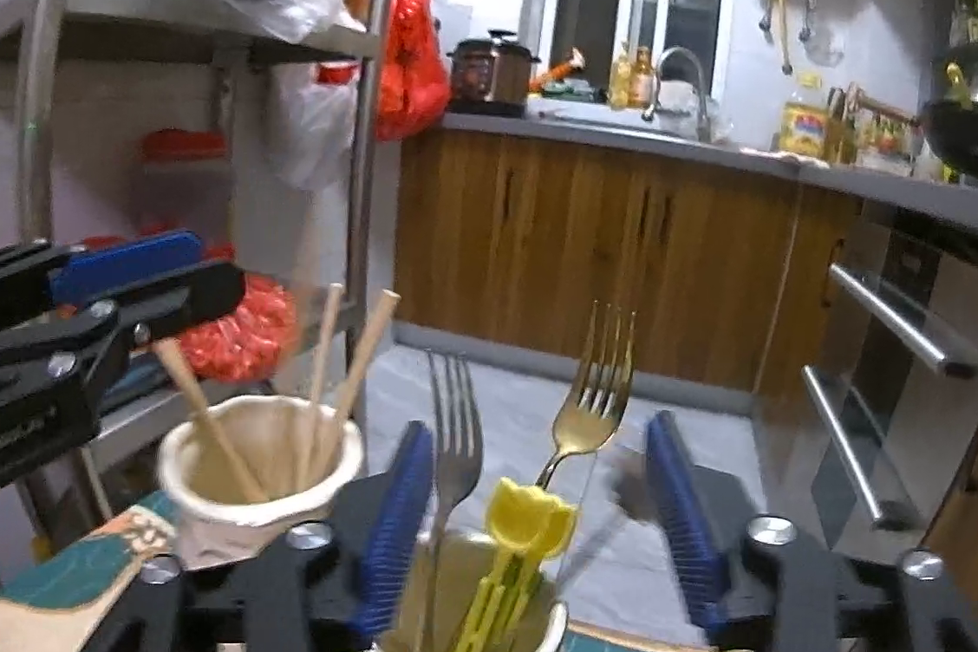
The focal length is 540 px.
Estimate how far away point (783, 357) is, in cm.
129.6
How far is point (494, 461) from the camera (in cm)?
124.3
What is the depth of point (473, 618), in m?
0.173
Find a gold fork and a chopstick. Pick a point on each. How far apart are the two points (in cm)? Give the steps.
Gold fork: at (596, 398), depth ≈ 21.2 cm
Chopstick: at (221, 440), depth ≈ 18.5 cm
Difference in the image plane ≈ 15.5 cm
Depth difference = 21.2 - 18.5 = 2.7 cm
Total distance = sqrt(difference in the image plane^2 + depth difference^2) = sqrt(15.5^2 + 2.7^2) = 15.7 cm
